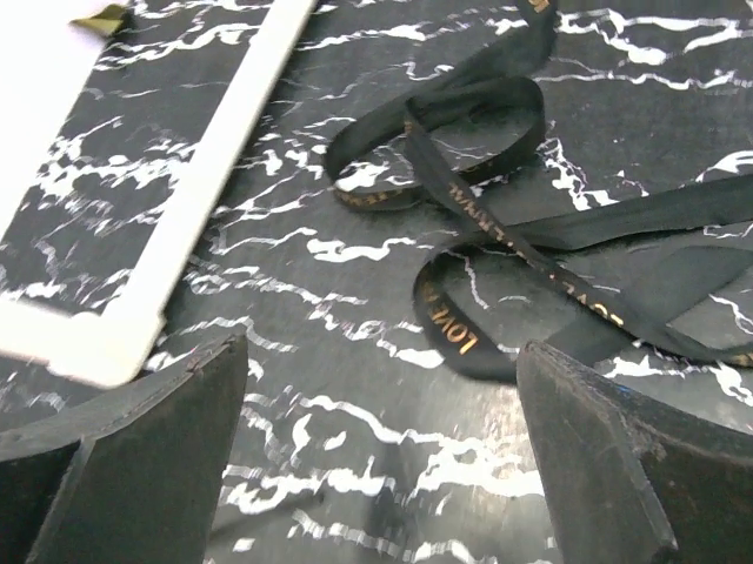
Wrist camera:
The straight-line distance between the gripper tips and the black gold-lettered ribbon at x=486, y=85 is 23.1 cm.
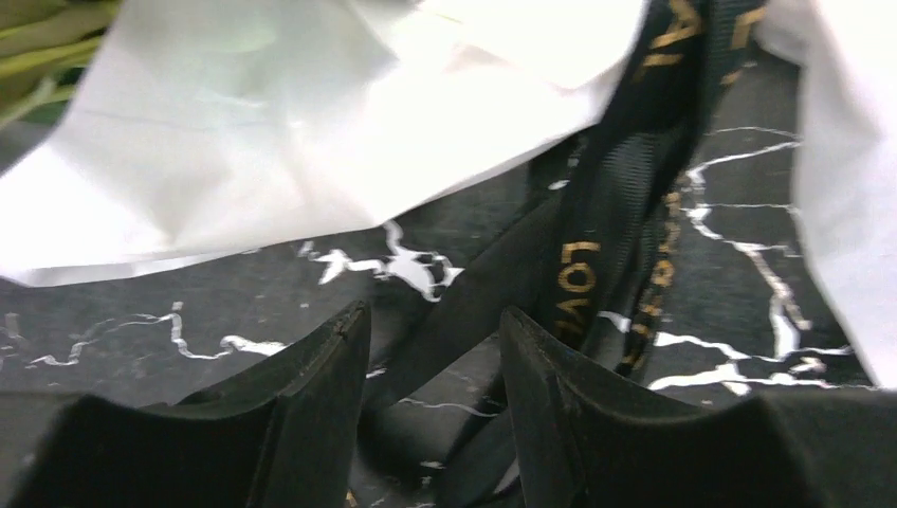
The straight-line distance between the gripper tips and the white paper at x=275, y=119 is 7.4 cm.
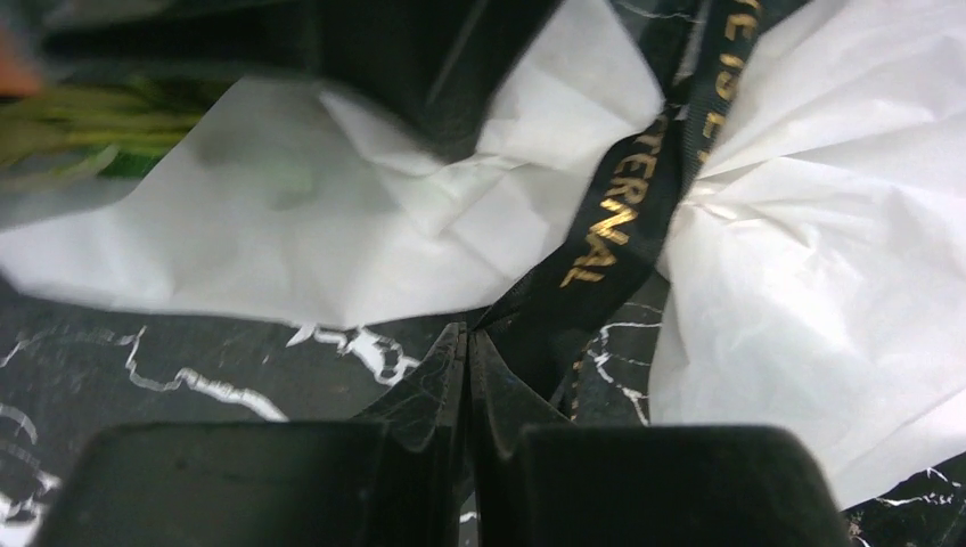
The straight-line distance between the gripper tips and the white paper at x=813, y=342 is 10.0 cm.
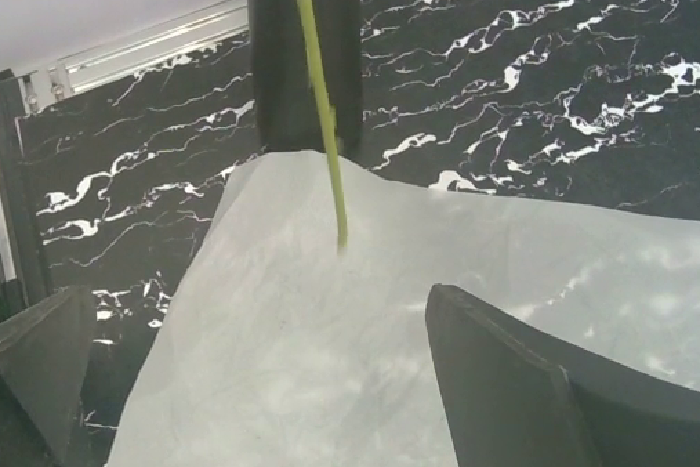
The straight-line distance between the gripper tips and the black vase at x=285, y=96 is 35.4 cm.
